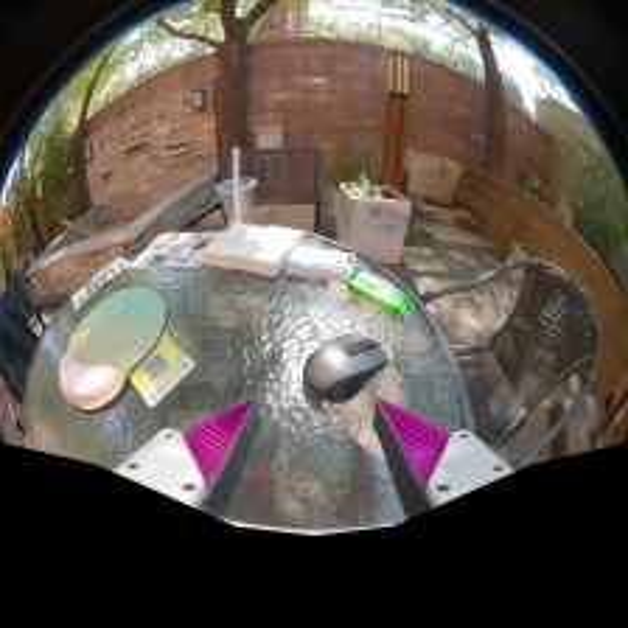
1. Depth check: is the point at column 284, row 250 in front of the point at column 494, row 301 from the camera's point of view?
Yes.
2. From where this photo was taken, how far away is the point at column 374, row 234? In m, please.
1.60
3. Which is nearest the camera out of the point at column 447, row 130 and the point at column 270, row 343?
point at column 270, row 343
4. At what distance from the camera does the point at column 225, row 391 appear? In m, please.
0.24
